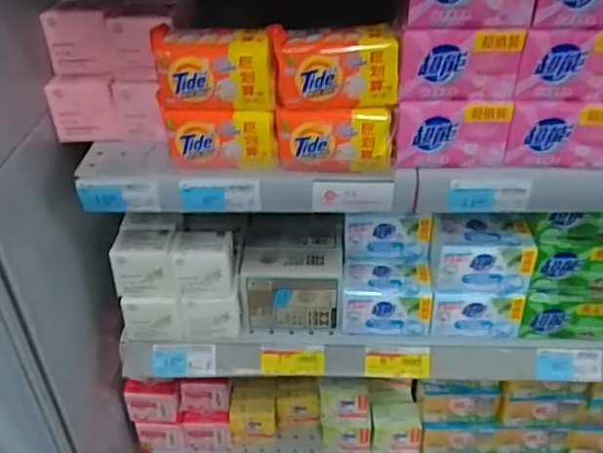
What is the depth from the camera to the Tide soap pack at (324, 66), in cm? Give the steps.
Edges: (276, 66), (398, 66)
Real size parallel to the image plane ≈ 11.5 cm
Size in pixels = 398 − 276 = 122 px
Focal length ≈ 610 px
Depth = focal length × real size ÷ size in pixels = 610 × 11.5 ÷ 122 = 57.5 cm
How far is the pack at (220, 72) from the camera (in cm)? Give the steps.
Edges: (155, 67), (274, 69)
Real size parallel to the image plane ≈ 11.2 cm
Size in pixels = √((274 − 155)² + (69 − 67)²) = 119 px
Depth = focal length × real size ÷ size in pixels = 610 × 11.2 ÷ 119 = 57.4 cm
